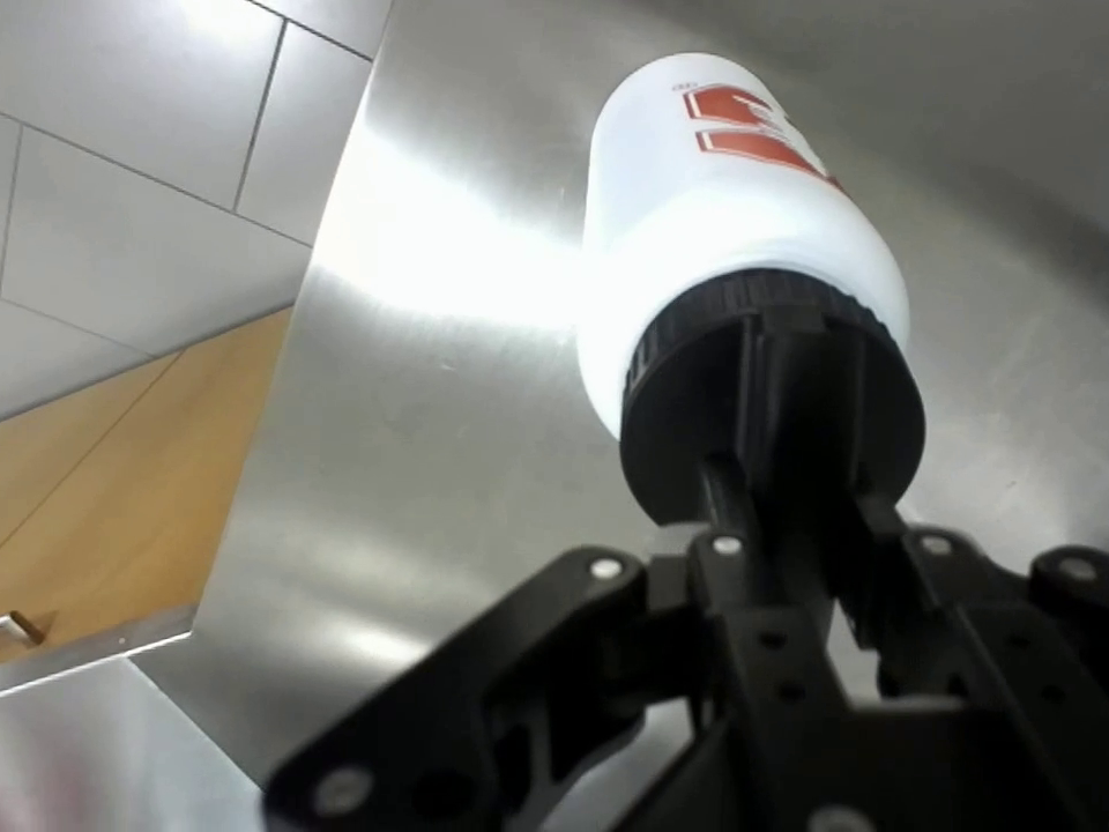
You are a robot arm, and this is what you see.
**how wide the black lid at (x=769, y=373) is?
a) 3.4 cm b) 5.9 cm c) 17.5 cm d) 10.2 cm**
b

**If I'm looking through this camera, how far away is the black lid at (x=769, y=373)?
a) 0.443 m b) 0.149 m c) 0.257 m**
b

